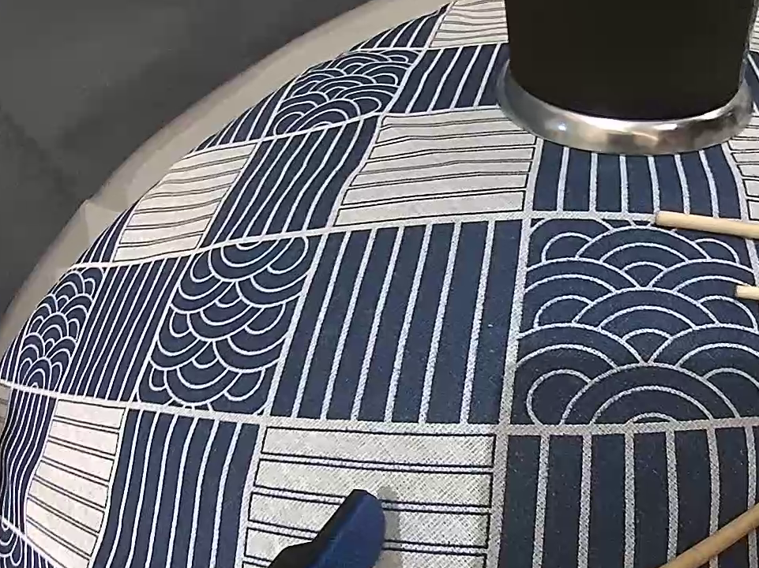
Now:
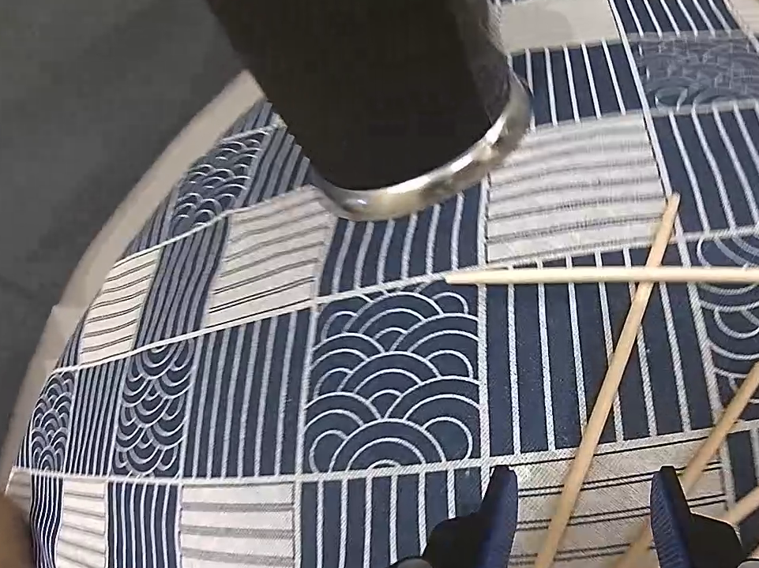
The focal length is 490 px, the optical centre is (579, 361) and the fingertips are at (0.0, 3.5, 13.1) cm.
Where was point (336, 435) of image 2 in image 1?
[572, 376]
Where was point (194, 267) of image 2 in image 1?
[315, 163]
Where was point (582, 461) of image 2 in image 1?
out of view
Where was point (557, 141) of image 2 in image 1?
out of view
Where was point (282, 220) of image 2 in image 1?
[458, 131]
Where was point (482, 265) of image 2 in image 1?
[747, 220]
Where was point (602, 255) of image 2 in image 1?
out of view
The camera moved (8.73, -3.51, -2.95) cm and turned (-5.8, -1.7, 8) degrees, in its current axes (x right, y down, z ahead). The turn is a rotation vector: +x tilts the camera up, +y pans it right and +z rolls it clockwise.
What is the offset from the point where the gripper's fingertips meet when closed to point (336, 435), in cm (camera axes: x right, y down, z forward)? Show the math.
Same point in image 1: (572, 376)
Lens distortion: too large to triangulate
Depth: about 15.6 cm
Right of the camera: about -8.6 cm
Down from the camera: about 2.6 cm
From the fingertips = (right, down, depth) - fingertips = (-8.6, 2.6, 15.6) - (0.0, 3.5, 13.1) = (-8.6, -0.9, 2.5) cm
Is that point where the fingertips would close? no
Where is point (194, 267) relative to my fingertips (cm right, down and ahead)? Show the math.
Same point in image 1: (315, 163)
Lens distortion: noticeable, but triangulation still works here
Corrected for the turn = (315, 163) rotated by (5.8, 1.7, -8) degrees = (294, 146)
Parallax in y = 146 - 267 = -121 px
Pixels from centre = 146 - 361 = -215 px
Depth = (focal length * move down - pixels from centre * move ahead) / parallax = (490 * (-3.51) - (-215) * (-2.95)) / (-121) = (-1719.9 - 634.25) / (-121) = -2354.15 / (-121) = 19.5 cm
Right of the camera: about -20.3 cm
Down from the camera: about -4.9 cm
From the fingertips = (right, down, depth) - fingertips = (-20.3, -4.9, 19.5) - (0.0, 3.5, 13.1) = (-20.3, -8.4, 6.4) cm
Is that point where the fingertips would close? no
